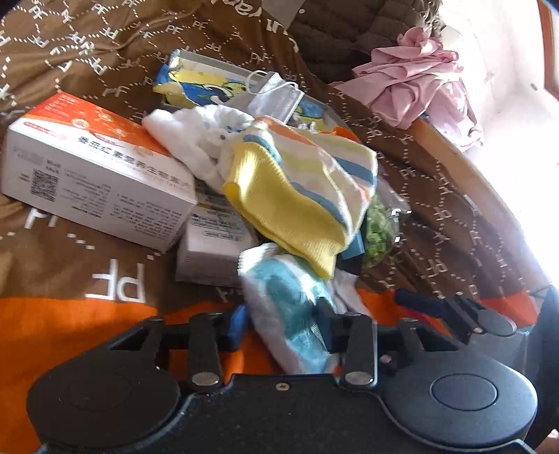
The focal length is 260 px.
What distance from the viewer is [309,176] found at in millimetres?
175

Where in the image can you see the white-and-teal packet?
[289,314]

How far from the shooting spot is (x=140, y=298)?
11.7 cm

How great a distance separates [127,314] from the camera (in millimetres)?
105

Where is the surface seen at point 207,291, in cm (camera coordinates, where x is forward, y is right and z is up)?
(16.6, -5.0, -3.3)

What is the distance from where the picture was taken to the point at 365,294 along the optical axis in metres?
0.245

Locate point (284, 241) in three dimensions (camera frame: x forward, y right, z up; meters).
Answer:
(0.170, 0.001, 0.000)

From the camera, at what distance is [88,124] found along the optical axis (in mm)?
116

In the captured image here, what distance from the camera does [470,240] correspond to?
0.348 meters

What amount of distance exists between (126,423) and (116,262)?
0.099 meters

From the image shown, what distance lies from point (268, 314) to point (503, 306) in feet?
1.272

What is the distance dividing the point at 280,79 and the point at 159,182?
0.716 feet

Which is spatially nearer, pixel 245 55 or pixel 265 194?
pixel 265 194

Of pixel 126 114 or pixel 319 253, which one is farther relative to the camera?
pixel 126 114

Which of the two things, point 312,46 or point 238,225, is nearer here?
point 238,225

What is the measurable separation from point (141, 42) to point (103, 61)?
11.4 centimetres

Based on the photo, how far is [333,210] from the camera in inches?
6.88

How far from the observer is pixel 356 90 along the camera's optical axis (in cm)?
54.4
